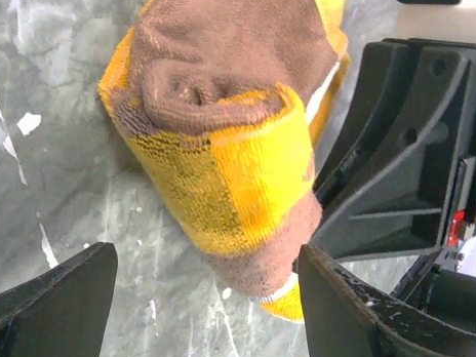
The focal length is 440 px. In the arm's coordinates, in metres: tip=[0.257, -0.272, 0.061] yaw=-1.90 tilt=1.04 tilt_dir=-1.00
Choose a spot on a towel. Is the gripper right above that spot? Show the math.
Towel: pixel (223, 78)
Where the gripper would land: (111, 228)
Error right in the picture ~ 0.043 m
Error up in the picture ~ 0.064 m
Picture right, in the arm's axes = (cos(yaw), sin(yaw)) = (cos(-1.90), sin(-1.90)) = (-0.323, -0.946)
Picture up, in the arm's axes = (-sin(yaw), cos(yaw)) = (0.946, -0.323)
Move = error right * picture right + error up * picture up = 0.043 * (-0.323, -0.946) + 0.064 * (0.946, -0.323) = (0.047, -0.061) m
New position = tip + move = (0.257, -0.272) + (0.047, -0.061) = (0.304, -0.333) m
Length of the move = sqrt(0.047**2 + (-0.061)**2) = 0.077 m
Lined up (within 0.02 m)? 0.077 >= 0.02, so no
